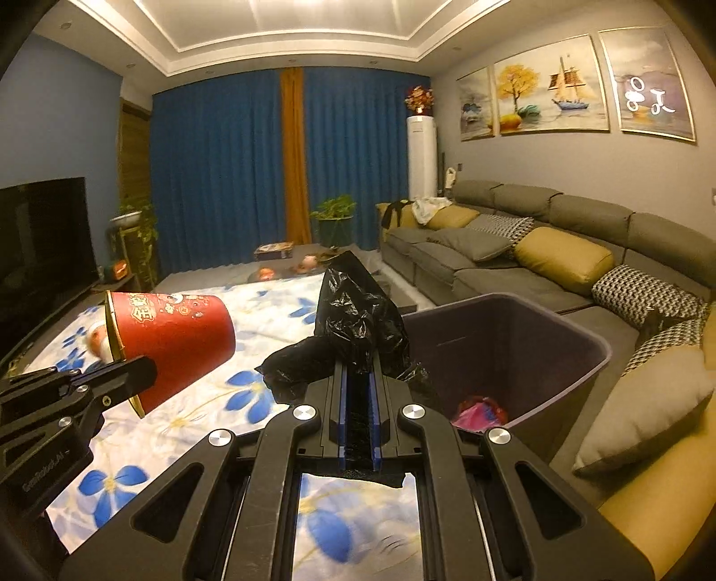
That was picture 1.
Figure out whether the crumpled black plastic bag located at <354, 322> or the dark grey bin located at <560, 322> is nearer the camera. the crumpled black plastic bag
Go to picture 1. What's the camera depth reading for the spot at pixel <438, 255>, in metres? 1.75 metres
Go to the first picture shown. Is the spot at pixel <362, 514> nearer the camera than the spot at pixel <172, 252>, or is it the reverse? the spot at pixel <362, 514>
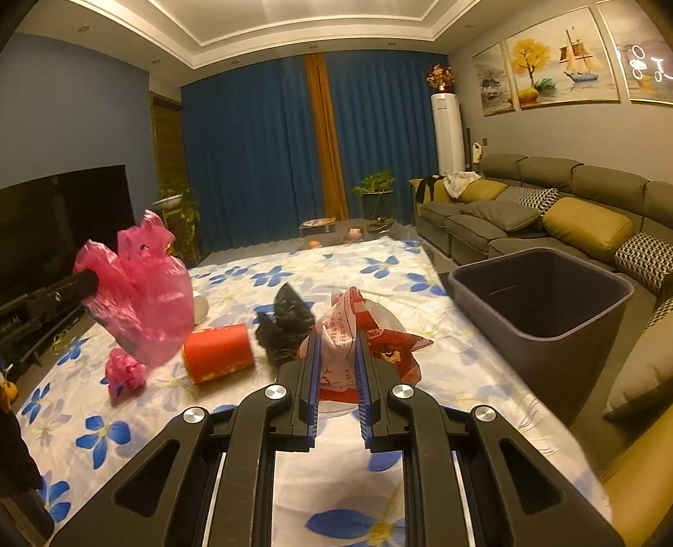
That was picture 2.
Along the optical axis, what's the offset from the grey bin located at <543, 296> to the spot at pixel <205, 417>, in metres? -0.32 metres
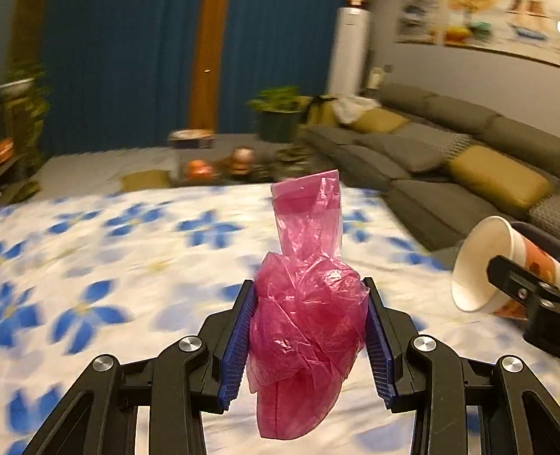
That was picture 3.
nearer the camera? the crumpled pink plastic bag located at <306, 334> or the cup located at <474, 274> the crumpled pink plastic bag
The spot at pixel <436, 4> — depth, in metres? 1.91 metres
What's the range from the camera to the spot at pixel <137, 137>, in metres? 2.79 metres
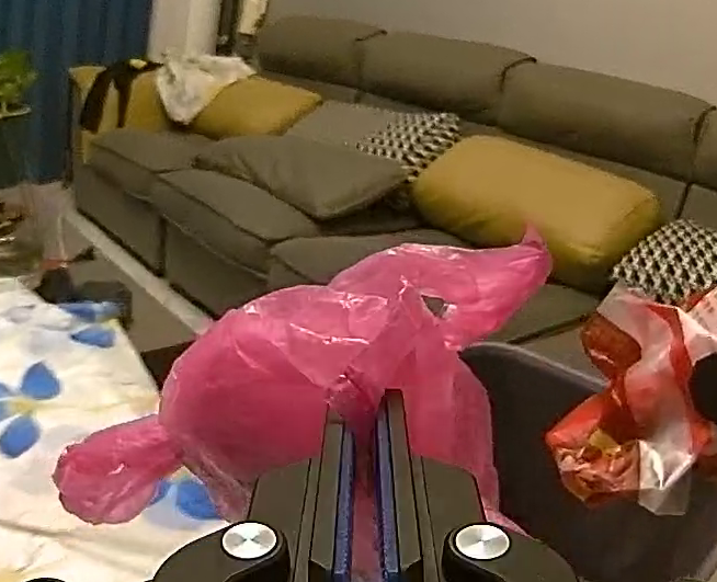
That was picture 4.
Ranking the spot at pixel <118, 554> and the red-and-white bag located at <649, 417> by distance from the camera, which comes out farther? the spot at pixel <118, 554>
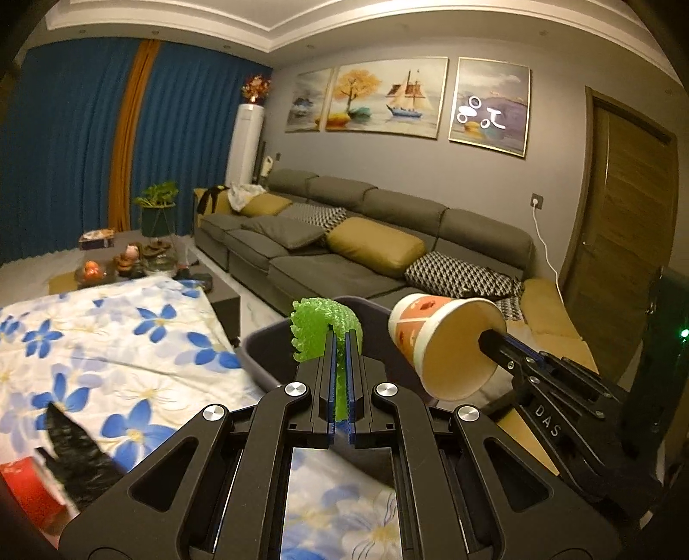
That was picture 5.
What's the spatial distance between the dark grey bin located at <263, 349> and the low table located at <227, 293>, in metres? 0.73 metres
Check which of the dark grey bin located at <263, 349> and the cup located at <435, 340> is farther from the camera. the dark grey bin
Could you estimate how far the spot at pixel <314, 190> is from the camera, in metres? 2.27 metres
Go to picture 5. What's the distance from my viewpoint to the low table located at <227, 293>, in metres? 0.97 metres
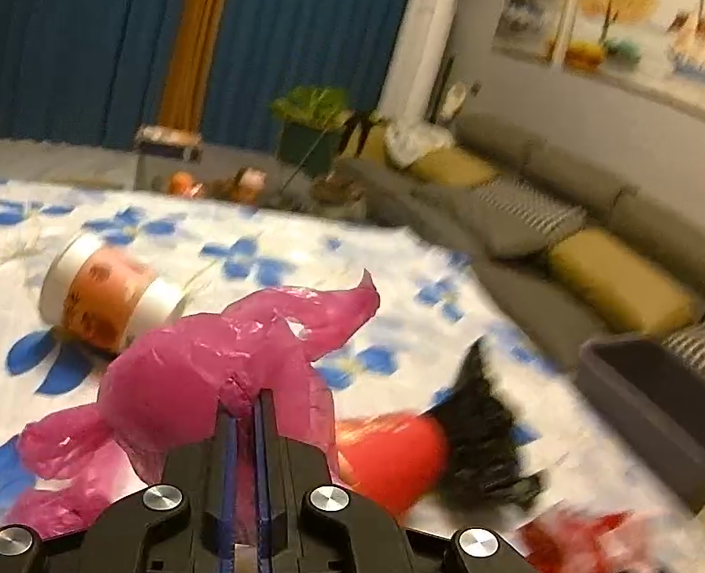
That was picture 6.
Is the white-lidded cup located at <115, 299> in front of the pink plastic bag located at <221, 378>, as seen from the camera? no
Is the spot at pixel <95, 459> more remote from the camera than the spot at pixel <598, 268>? no
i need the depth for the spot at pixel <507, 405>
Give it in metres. 0.29 metres
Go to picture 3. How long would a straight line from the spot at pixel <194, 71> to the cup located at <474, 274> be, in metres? 3.13 metres
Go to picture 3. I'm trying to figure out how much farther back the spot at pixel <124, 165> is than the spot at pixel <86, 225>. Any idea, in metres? 1.99 metres
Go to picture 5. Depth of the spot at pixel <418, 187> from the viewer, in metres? 1.87 metres
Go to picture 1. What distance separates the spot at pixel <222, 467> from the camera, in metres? 0.05 metres
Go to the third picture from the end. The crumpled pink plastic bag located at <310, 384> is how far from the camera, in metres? 0.13 metres
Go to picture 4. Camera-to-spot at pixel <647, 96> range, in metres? 1.65 metres
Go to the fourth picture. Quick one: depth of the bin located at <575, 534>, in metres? 0.43 metres
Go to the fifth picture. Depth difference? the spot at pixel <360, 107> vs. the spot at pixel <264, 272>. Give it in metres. 0.49 metres
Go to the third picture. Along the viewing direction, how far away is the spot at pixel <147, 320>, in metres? 0.28 metres
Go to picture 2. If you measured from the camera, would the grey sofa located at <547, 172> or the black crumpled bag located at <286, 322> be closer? the black crumpled bag
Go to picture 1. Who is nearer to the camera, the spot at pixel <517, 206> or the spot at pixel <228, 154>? the spot at pixel <517, 206>
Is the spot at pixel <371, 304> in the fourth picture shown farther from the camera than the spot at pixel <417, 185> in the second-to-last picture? no
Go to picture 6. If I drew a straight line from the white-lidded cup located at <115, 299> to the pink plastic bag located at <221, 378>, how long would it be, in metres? 0.17 metres
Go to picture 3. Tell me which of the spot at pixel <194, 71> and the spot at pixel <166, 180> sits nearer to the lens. the spot at pixel <166, 180>
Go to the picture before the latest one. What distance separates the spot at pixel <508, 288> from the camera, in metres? 1.13 metres
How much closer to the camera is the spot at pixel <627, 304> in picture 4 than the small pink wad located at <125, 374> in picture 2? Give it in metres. 0.03 metres
